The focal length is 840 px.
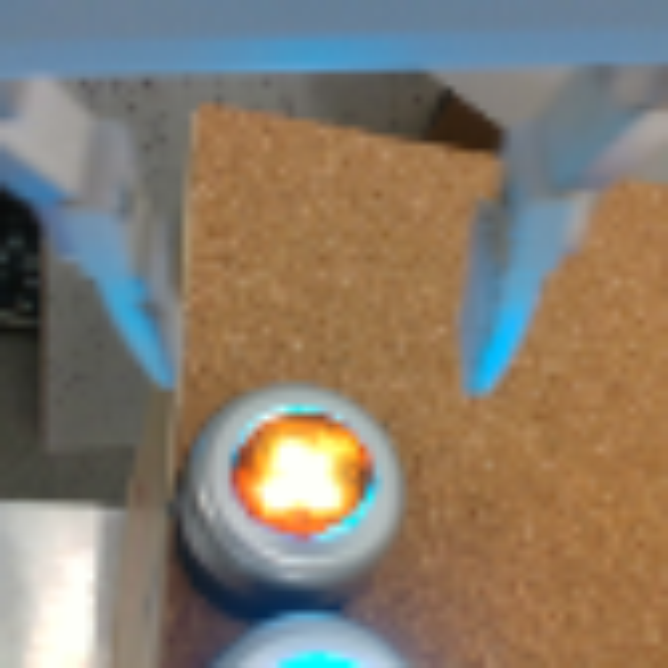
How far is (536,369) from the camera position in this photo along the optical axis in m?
0.355

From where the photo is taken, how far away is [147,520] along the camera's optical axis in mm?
383

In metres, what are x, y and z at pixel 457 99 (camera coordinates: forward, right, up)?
(1.100, 0.151, 0.309)

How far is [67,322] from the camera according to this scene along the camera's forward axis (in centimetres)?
138.0

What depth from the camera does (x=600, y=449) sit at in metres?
0.339

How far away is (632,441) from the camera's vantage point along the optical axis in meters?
0.346

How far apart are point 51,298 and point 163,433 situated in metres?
1.031

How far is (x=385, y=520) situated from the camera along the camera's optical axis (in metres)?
0.254

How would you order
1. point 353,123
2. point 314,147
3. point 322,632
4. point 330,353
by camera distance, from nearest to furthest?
point 322,632 < point 330,353 < point 314,147 < point 353,123

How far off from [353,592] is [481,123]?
0.920 metres

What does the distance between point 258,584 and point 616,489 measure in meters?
0.159

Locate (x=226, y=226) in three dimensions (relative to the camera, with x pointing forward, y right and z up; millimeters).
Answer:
(356, -49, 46)

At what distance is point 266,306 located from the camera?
13.25 inches

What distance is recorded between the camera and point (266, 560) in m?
0.237

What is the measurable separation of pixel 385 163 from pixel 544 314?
4.22 inches

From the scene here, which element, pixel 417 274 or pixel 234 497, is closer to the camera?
pixel 234 497

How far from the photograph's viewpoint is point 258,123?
0.400 m

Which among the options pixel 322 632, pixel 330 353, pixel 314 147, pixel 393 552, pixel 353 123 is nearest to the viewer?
pixel 322 632

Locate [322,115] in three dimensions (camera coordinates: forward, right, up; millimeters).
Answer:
(1096, -26, 288)

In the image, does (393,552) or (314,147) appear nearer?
(393,552)

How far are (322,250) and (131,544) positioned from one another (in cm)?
23.7

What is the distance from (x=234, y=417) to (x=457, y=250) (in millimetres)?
166

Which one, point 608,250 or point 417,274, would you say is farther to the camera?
point 608,250
